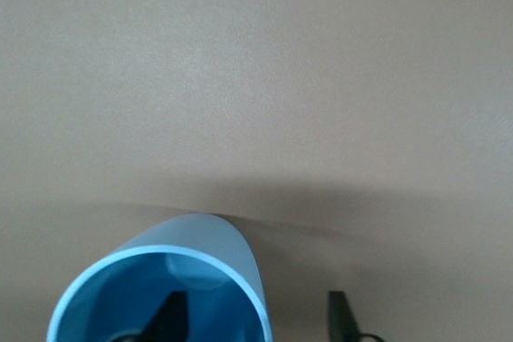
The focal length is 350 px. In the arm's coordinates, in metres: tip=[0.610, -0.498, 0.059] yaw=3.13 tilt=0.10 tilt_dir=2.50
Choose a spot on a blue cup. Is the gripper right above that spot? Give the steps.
Blue cup: at (195, 254)
Going straight down, the gripper lands at: (257, 306)
Gap right in the picture ≈ -0.021 m
Gap up in the picture ≈ 0.039 m
Picture right, in the arm's axes = (cos(yaw), sin(yaw)) = (cos(3.13), sin(3.13)) = (-1.000, 0.012)
Picture up, in the arm's axes = (-sin(yaw), cos(yaw)) = (-0.012, -1.000)
Move = gap right × picture right + gap up × picture up = -0.021 × (-1.000, 0.012) + 0.039 × (-0.012, -1.000) = (0.021, -0.039) m
Target = tip + move = (0.610, -0.498) + (0.021, -0.039) = (0.631, -0.537) m
Length of the move = √(0.021² + (-0.039)²) = 0.044 m
Lined up (within 0.02 m)? 0.044 ≥ 0.02, so no
